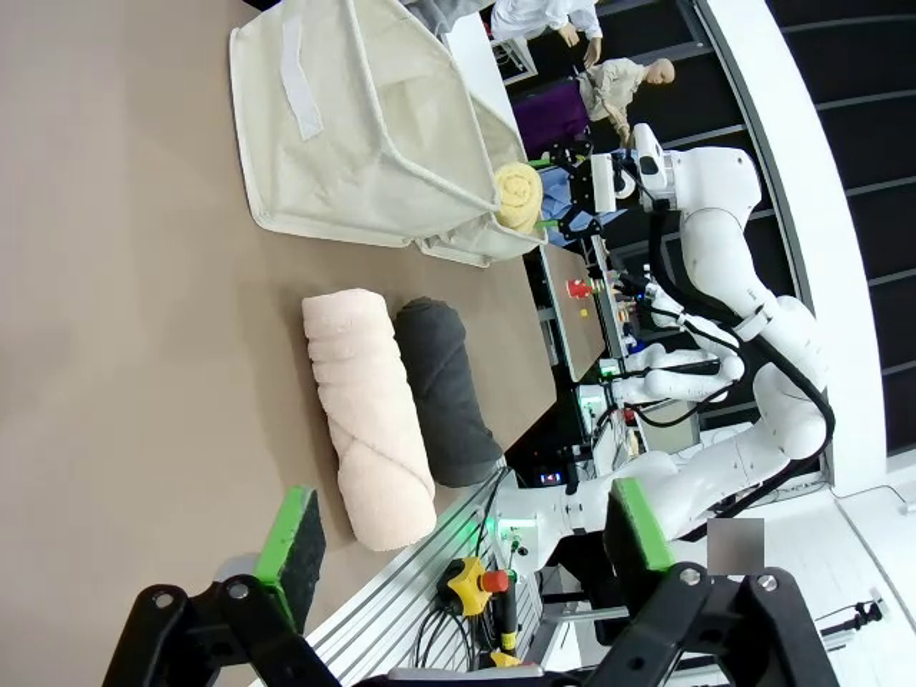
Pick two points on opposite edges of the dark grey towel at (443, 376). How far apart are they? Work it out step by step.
True span ≈ 20.5 cm
Endpoints: (423, 299), (472, 482)
Span in the image = √((472 - 423)² + (482 - 299)²) = 189 px
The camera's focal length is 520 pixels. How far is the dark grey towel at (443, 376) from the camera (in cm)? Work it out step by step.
Depth = focal length × true span / span in the image = 520 × 20.5 / 189 = 56.4 cm
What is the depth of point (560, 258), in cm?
218.7
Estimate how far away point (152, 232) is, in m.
0.303
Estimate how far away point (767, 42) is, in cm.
315.4
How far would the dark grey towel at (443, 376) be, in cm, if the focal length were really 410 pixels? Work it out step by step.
Depth = focal length × true span / span in the image = 410 × 20.5 / 189 = 44.5 cm
